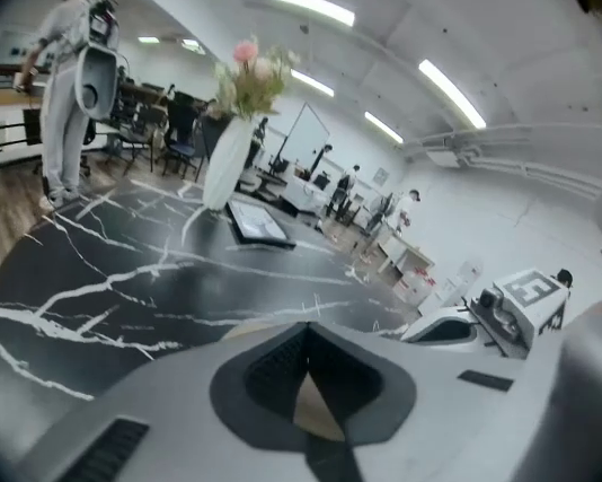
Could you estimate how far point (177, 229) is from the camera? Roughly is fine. 27 cm
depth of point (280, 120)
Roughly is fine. 448 cm
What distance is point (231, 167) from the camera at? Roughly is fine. 35 cm
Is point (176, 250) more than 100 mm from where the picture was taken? yes
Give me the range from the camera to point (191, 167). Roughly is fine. 245 cm
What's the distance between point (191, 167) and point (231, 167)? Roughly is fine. 291 cm
